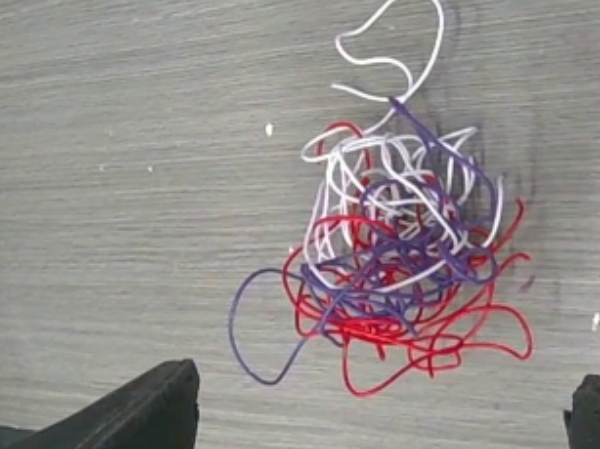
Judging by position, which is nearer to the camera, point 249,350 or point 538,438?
point 538,438

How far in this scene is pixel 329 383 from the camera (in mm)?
410

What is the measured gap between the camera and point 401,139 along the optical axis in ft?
1.10

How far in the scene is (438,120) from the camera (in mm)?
355

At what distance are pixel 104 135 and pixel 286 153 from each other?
0.12 m

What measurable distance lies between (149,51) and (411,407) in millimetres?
232

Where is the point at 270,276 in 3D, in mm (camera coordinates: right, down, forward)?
(-15, 28, 415)

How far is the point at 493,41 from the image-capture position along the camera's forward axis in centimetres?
33.5

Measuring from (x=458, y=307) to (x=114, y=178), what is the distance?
21.2 cm

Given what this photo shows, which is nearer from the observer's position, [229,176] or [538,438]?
[538,438]

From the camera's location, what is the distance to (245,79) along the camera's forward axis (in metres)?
0.40

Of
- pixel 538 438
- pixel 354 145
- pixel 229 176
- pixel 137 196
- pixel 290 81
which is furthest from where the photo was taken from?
pixel 137 196

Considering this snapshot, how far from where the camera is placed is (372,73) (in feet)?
1.20

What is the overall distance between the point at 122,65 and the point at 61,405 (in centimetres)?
22.6

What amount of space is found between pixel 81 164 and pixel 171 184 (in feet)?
0.21

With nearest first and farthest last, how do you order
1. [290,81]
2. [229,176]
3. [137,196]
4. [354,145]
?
[354,145] → [290,81] → [229,176] → [137,196]

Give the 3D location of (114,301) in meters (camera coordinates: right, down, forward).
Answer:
(-0.110, 0.047, 0.472)

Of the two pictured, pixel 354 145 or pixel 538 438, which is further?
pixel 538 438

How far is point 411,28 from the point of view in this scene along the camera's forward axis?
353 mm

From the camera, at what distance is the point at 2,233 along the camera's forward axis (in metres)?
0.51

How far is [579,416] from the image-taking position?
0.442ft

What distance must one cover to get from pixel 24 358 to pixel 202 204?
7.33 inches

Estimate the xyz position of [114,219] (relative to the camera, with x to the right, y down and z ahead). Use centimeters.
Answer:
(-10.6, -0.2, 45.9)
